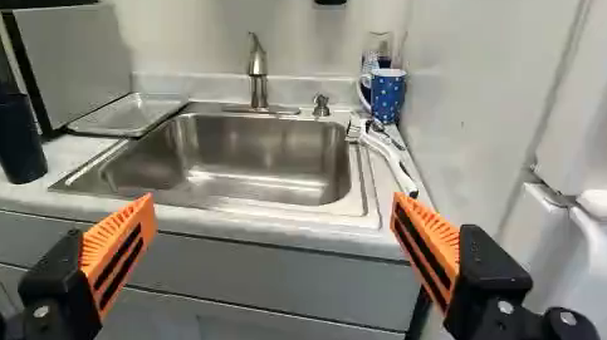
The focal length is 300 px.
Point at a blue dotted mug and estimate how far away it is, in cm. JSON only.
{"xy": [385, 98], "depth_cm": 79.5}
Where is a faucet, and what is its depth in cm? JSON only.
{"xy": [257, 75], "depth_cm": 92.1}
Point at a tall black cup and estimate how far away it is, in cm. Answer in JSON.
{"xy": [11, 138], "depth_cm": 56.4}
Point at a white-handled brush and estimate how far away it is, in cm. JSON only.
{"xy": [391, 154], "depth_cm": 63.0}
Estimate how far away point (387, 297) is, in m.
0.489
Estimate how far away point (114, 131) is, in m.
0.791
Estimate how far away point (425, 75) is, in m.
0.626
